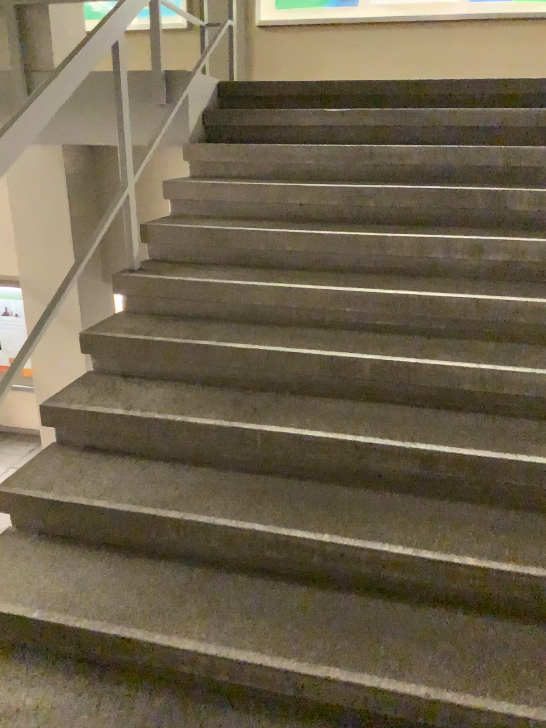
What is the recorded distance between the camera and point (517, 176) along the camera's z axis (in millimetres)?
2672

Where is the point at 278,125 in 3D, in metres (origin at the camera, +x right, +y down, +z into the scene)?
(0.04, -1.21, 3.16)

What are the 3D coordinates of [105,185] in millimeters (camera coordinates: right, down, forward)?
(-994, -1021, 3584)

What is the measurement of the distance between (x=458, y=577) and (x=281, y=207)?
176 centimetres

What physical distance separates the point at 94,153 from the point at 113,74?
1.49 meters

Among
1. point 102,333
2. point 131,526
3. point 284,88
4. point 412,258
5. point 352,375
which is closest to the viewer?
point 131,526

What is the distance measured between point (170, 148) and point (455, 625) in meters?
2.84

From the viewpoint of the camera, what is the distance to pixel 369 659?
143 centimetres

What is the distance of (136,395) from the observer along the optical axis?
2131 millimetres

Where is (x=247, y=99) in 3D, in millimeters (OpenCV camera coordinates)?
(-136, -1421, 3328)

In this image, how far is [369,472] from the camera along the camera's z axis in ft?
6.07

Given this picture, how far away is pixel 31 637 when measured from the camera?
1611 millimetres

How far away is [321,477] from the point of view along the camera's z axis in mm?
1887

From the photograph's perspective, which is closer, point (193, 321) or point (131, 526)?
point (131, 526)

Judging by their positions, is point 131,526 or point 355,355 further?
point 355,355

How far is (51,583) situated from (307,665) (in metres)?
0.75

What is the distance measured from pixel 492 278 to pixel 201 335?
1136 millimetres

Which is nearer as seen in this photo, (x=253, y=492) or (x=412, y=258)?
(x=253, y=492)

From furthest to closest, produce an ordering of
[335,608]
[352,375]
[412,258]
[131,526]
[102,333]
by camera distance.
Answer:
[412,258]
[102,333]
[352,375]
[131,526]
[335,608]

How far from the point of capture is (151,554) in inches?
70.2

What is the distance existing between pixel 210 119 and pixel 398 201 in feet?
3.86

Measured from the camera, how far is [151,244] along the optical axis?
8.77ft

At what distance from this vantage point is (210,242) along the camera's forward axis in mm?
2609
